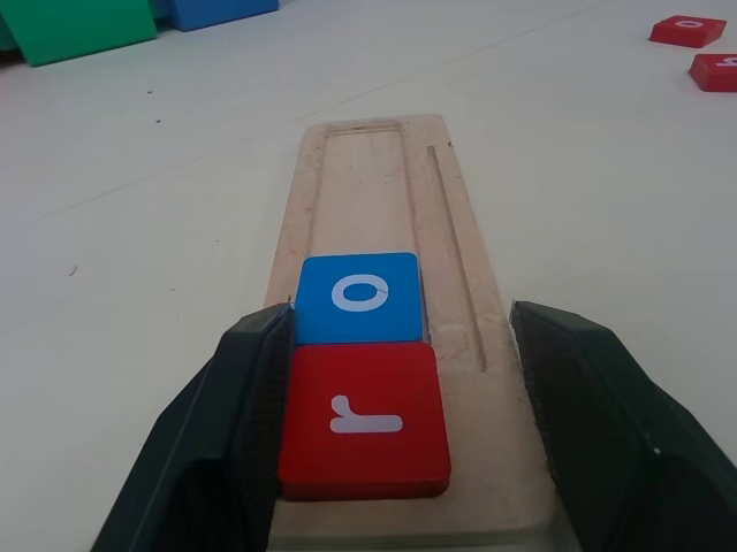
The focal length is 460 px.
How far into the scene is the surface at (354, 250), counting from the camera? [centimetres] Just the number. 13.5
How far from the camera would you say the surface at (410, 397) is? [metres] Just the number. 0.088
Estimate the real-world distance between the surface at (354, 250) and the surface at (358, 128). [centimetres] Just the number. 7.8
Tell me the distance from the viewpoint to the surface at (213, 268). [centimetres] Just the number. 15.0
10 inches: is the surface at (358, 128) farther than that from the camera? no
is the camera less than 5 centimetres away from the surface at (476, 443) no
